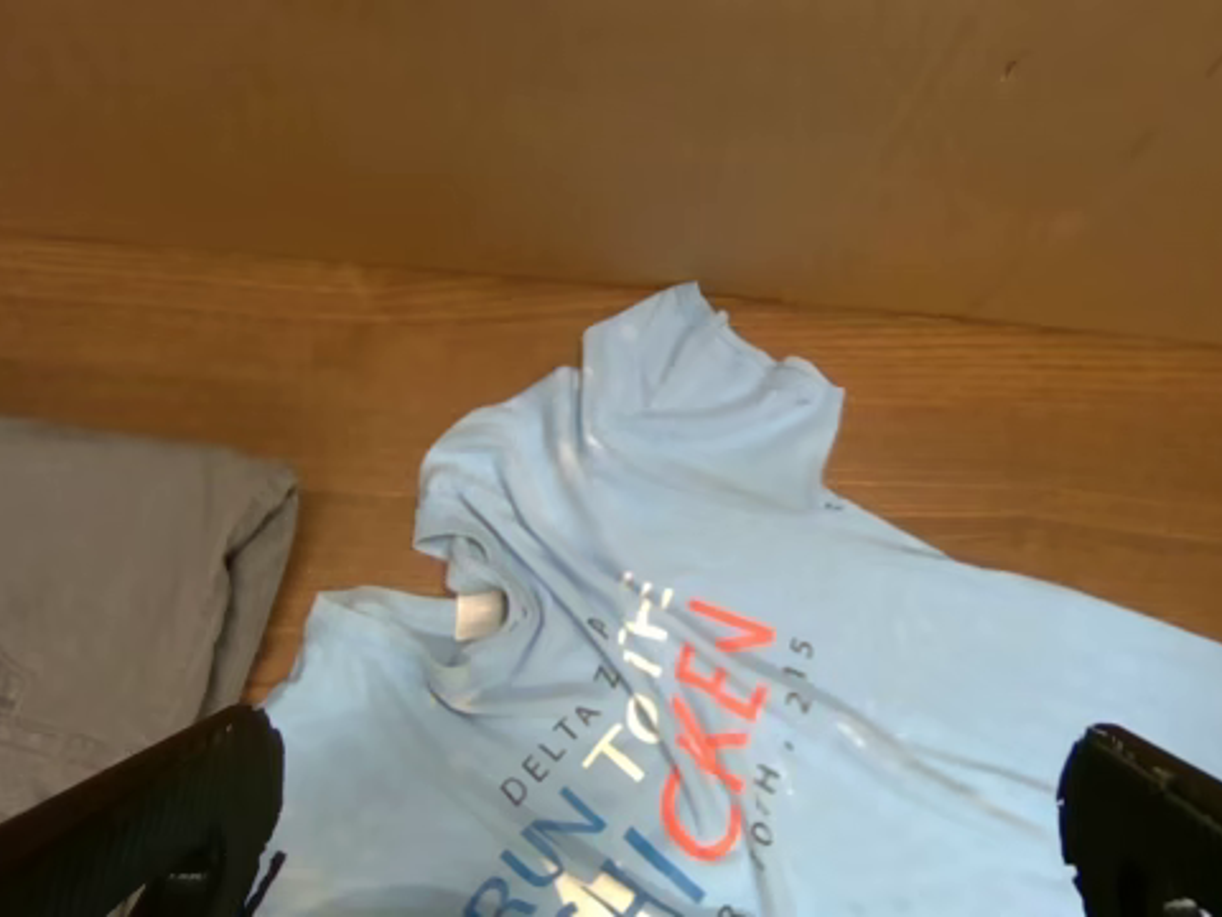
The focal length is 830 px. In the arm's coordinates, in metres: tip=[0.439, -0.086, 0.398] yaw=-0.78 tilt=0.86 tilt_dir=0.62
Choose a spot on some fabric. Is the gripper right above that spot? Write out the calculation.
Fabric: pixel (757, 722)
Where the gripper would land: (537, 788)
Error right in the image ≈ 0.128 m
Error up in the image ≈ 0.038 m
Image right, in the arm's axes = (cos(yaw), sin(yaw)) = (cos(-0.78), sin(-0.78)) = (0.711, -0.703)
Image up, in the arm's axes = (-sin(yaw), cos(yaw)) = (0.703, 0.711)
Move = error right × image right + error up × image up = 0.128 × (0.711, -0.703) + 0.038 × (0.703, 0.711) = (0.118, -0.063) m
Target = tip + move = (0.439, -0.086) + (0.118, -0.063) = (0.557, -0.149) m
Distance to move = √(0.118² + (-0.063)²) = 0.134 m
Lined up (within 0.02 m)? 0.134 ≥ 0.02, so no
